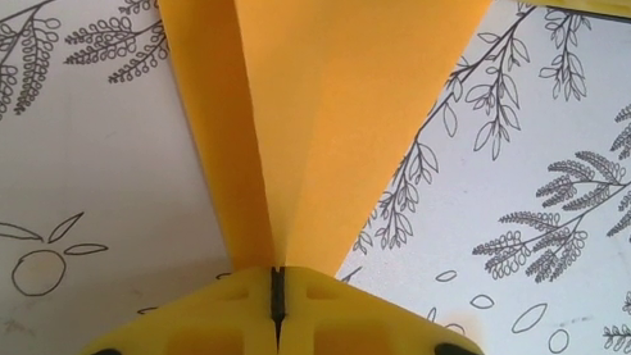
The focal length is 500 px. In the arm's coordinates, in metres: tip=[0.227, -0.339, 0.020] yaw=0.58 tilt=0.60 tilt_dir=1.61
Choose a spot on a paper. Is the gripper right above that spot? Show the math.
Paper: at (303, 95)
Going straight down, the gripper lands at: (269, 283)
Gap right in the picture ≈ 0.006 m
Gap up in the picture ≈ 0.037 m
Picture right, in the arm's axes = (cos(yaw), sin(yaw)) = (cos(0.58), sin(0.58)) = (0.836, 0.548)
Picture up, in the arm's axes = (-sin(yaw), cos(yaw)) = (-0.548, 0.836)
Move = gap right * picture right + gap up * picture up = 0.006 * (0.836, 0.548) + 0.037 * (-0.548, 0.836) = (-0.015, 0.034) m
New position = tip + move = (0.227, -0.339) + (-0.015, 0.034) = (0.212, -0.305) m
Length of the move = sqrt((-0.015)^2 + 0.034^2) = 0.037 m
Lined up (within 0.02 m)? 0.037 >= 0.02, so no
